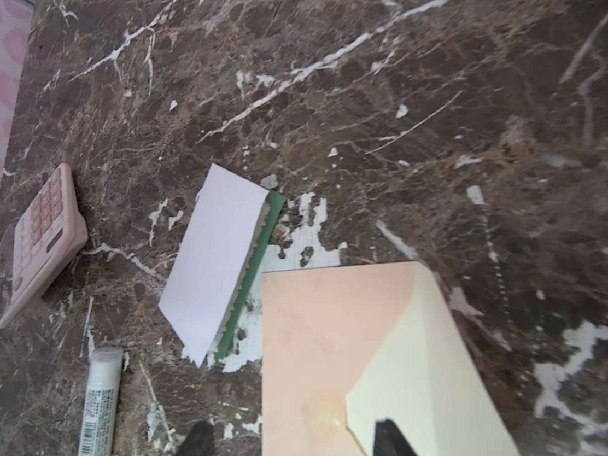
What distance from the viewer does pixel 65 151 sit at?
1.461 ft

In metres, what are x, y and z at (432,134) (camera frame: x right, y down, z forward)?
(0.078, -0.054, 0.225)

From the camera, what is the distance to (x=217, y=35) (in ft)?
1.103

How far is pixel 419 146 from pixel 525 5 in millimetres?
94

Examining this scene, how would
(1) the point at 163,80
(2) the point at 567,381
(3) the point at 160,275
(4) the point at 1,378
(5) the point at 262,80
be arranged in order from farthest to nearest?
(4) the point at 1,378 → (1) the point at 163,80 → (3) the point at 160,275 → (5) the point at 262,80 → (2) the point at 567,381

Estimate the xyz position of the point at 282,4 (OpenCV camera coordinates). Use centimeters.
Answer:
(-1.9, -17.8, 30.0)

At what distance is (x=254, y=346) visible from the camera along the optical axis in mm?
270

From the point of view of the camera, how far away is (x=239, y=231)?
269 millimetres

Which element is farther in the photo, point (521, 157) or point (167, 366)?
point (167, 366)

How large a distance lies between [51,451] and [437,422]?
37.7cm

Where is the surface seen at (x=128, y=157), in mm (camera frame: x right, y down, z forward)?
(-186, -70, 378)

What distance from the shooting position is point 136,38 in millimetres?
405

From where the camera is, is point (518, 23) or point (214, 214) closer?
point (518, 23)

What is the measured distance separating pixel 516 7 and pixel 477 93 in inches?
2.03

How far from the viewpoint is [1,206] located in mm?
513

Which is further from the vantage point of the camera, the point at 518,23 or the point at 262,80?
the point at 262,80

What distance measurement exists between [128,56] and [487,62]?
0.379 metres

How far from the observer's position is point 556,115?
195 mm

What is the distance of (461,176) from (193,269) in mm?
206

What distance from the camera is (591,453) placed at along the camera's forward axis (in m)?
0.174

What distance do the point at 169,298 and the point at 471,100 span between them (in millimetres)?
265

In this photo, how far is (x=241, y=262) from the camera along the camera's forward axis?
262mm

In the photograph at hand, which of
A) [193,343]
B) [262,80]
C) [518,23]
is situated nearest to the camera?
[518,23]
